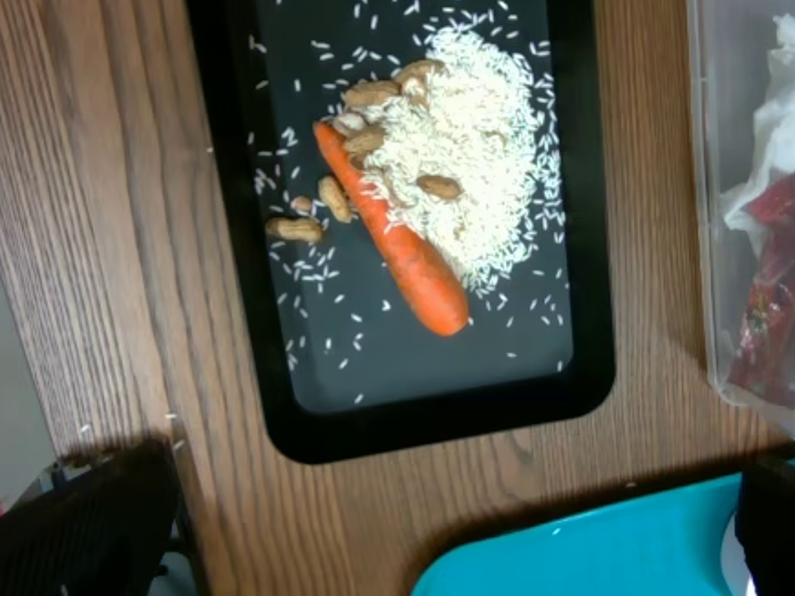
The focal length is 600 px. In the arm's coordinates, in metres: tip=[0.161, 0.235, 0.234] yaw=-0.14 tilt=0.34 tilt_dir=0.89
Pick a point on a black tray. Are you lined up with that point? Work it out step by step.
Black tray: pixel (426, 388)
Spot straight below the gripper: (379, 259)
Offset right in the image ≈ 0.027 m
Offset up in the image ≈ -0.076 m
Image right, in the arm's axes = (cos(yaw), sin(yaw)) = (cos(-0.14), sin(-0.14)) = (0.990, -0.140)
Image up, in the arm's axes = (-sin(yaw), cos(yaw)) = (0.140, 0.990)
Move = offset right × image right + offset up × image up = 0.027 × (0.990, -0.140) + (-0.076) × (0.140, 0.990) = (0.016, -0.079) m
Goal = tip + move = (0.161, 0.235) + (0.016, -0.079) = (0.177, 0.156) m
Length of the move = √(0.016² + (-0.079)²) = 0.081 m
Lined up (within 0.02 m)? 0.081 ≥ 0.02, so no
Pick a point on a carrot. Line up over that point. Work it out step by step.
Carrot: pixel (430, 287)
Spot straight below the gripper: (379, 259)
Offset right in the image ≈ 0.026 m
Offset up in the image ≈ -0.012 m
Image right, in the arm's axes = (cos(yaw), sin(yaw)) = (cos(-0.14), sin(-0.14)) = (0.990, -0.140)
Image up, in the arm's axes = (-sin(yaw), cos(yaw)) = (0.140, 0.990)
Move = offset right × image right + offset up × image up = 0.026 × (0.990, -0.140) + (-0.012) × (0.140, 0.990) = (0.024, -0.016) m
Goal = tip + move = (0.161, 0.235) + (0.024, -0.016) = (0.185, 0.219) m
Length of the move = √(0.024² + (-0.016)²) = 0.029 m
Already lined up (within 0.02 m)? 0.029 ≥ 0.02, so no
